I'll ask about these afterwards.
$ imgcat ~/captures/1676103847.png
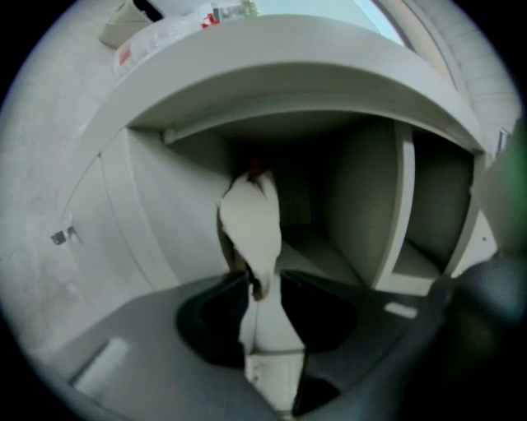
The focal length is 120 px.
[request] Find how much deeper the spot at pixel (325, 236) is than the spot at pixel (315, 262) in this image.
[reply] 0.096 metres
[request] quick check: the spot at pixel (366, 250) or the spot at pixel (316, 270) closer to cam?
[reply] the spot at pixel (366, 250)
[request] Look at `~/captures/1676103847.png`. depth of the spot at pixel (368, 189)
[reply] 0.161 metres
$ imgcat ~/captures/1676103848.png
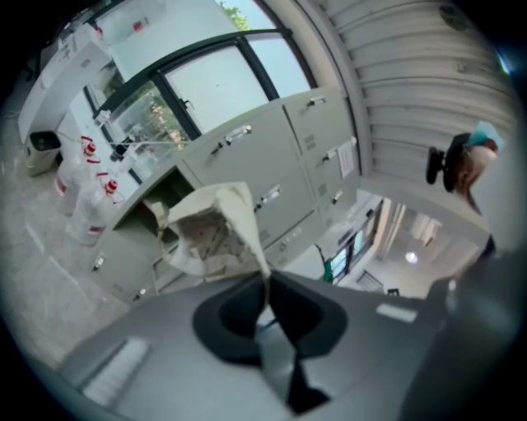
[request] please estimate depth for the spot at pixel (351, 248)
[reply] 3.099 metres
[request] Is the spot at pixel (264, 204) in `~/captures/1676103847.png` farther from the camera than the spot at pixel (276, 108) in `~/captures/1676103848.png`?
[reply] no
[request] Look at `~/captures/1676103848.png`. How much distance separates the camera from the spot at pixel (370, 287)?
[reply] 3.810 metres
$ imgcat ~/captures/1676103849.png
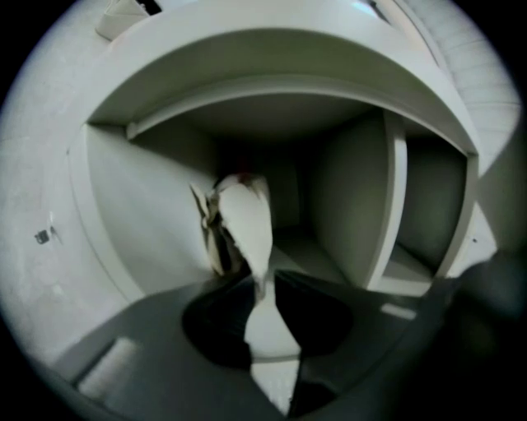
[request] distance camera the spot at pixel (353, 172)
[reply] 0.164 metres
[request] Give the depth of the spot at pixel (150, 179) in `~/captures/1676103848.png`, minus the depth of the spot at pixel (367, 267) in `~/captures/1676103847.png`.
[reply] 0.166 metres
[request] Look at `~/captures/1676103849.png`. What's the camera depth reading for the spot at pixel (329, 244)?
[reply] 0.275 metres
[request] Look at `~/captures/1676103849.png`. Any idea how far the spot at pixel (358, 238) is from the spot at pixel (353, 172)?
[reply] 0.106 metres
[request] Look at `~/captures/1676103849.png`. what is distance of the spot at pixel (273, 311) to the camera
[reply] 0.166 metres
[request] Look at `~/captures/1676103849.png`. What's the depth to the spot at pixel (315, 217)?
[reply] 0.354 metres
